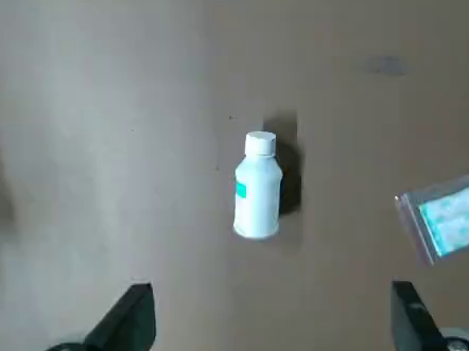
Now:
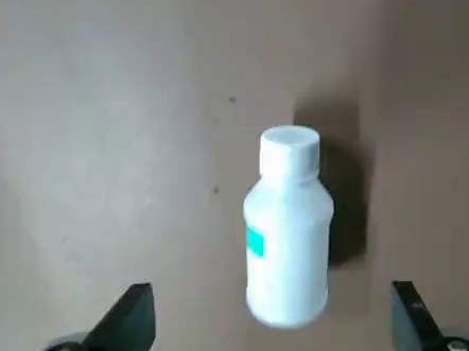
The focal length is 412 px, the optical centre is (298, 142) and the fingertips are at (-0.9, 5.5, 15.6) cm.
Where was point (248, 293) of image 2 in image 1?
[234, 221]
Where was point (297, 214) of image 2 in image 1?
[264, 174]
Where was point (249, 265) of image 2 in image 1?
[236, 205]
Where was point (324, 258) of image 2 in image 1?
[277, 200]
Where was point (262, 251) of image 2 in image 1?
[245, 195]
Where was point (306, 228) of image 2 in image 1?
[268, 183]
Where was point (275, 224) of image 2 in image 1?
[252, 179]
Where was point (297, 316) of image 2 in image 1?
[262, 232]
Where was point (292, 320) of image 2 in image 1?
[259, 235]
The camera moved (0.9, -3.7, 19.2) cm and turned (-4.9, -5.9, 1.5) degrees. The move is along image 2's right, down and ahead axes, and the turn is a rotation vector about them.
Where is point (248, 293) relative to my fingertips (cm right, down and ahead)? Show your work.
In image 1: (234, 221)
Lens distortion: small
With the camera's turn undone = (234, 221) rotated by (4.9, 5.9, -1.5) degrees = (279, 185)
Disparity in y = 185 - 293 = -108 px
Pixels from centre = 185 - 142 = 43 px
Depth = (focal length * move down - pixels from centre * move ahead) / disparity = (412 * (-3.7) - 43 * 19.2) / (-108) = (-1524.4 - 825.6) / (-108) = -2350 / (-108) = 21.8 cm
Right of the camera = (x - centre x) * depth / focal length = (248 - 298) * 21.8 / 412 = -2.6 cm
Down from the camera = (y - centre y) * depth / focal length = (293 - 142) * 21.8 / 412 = 8.0 cm
From the fingertips = (right, down, depth) - fingertips = (-2.6, 8.0, 21.8) - (-0.9, 5.5, 15.6) = (-1.7, 2.5, 6.2) cm
Between the fingers? no
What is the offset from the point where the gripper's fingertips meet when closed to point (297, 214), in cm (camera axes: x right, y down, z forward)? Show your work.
In image 1: (264, 174)
Lens distortion: small
With the camera's turn undone = (264, 174) rotated by (4.9, 5.9, -1.5) degrees = (307, 139)
Disparity in y = 139 - 214 = -75 px
Pixels from centre = 139 - 142 = -3 px
Depth = (focal length * move down - pixels from centre * move ahead) / disparity = (412 * (-3.7) - (-3) * 19.2) / (-75) = (-1524.4 - (-57.6)) / (-75) = -1466.8 / (-75) = 19.6 cm
Right of the camera = (x - centre x) * depth / focal length = (297 - 298) * 19.6 / 412 = 0.0 cm
Down from the camera = (y - centre y) * depth / focal length = (214 - 142) * 19.6 / 412 = 3.4 cm
From the fingertips = (right, down, depth) - fingertips = (0.0, 3.4, 19.6) - (-0.9, 5.5, 15.6) = (0.9, -2.1, 4.0) cm
Between the fingers? no
